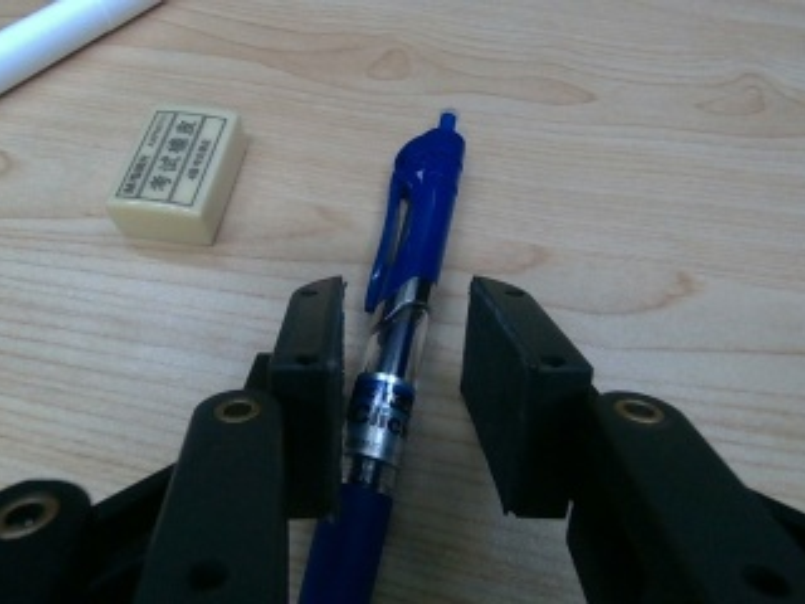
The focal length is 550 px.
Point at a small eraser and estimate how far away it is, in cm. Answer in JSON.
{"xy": [169, 200], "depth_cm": 11.8}
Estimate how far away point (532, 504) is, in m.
0.076
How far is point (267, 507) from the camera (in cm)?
5.3
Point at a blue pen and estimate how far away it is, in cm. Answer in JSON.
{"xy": [350, 534], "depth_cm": 7.7}
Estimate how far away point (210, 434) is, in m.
0.063
